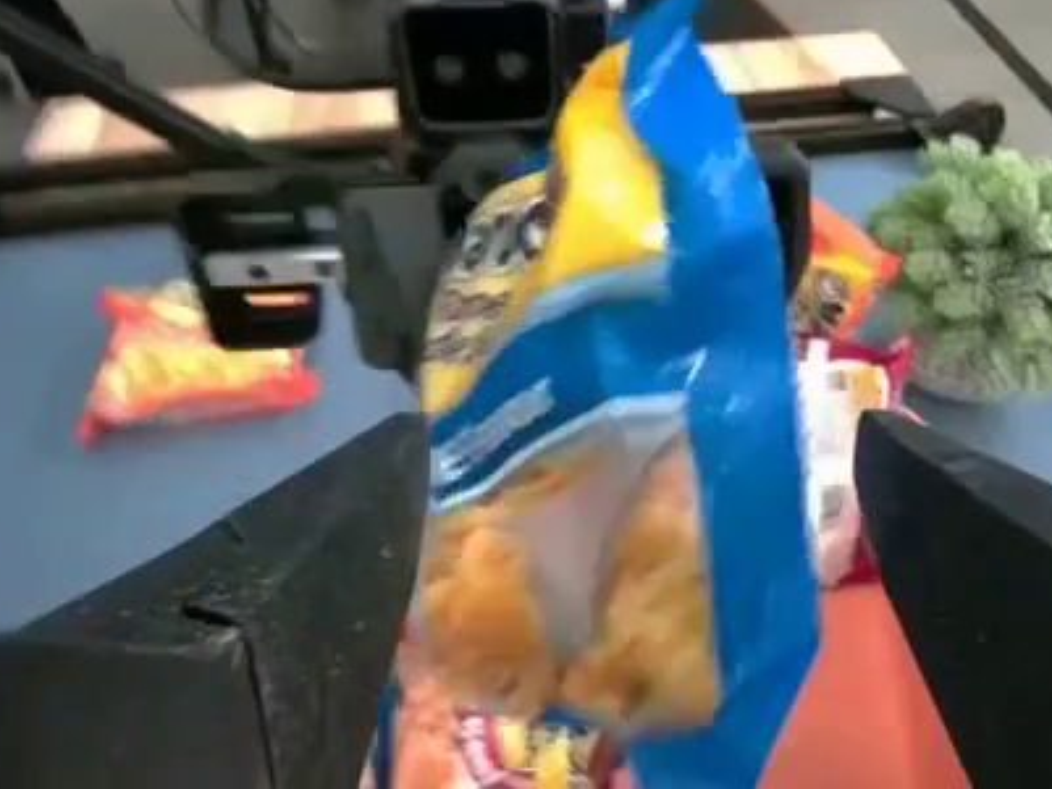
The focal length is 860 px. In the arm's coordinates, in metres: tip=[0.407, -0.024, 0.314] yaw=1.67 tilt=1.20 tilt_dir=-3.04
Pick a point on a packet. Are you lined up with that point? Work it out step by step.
Packet: at (615, 475)
Where the gripper would land if it went straight down: (663, 457)
Gap right in the image ≈ -0.006 m
Gap up in the image ≈ -0.001 m
Image right, in the arm's axes = (cos(yaw), sin(yaw)) = (cos(1.67), sin(1.67)) = (-0.099, 0.995)
Image up, in the arm's axes = (-sin(yaw), cos(yaw)) = (-0.995, -0.099)
Move = gap right · image right + gap up · image up = -0.006 · (-0.099, 0.995) + (-0.001) · (-0.995, -0.099) = (0.002, -0.006) m
Target = tip + move = (0.407, -0.024) + (0.002, -0.006) = (0.409, -0.030) m
Length of the move = √(0.002² + (-0.006)²) = 0.006 m
Lined up (within 0.02 m)? 0.006 < 0.02, so yes
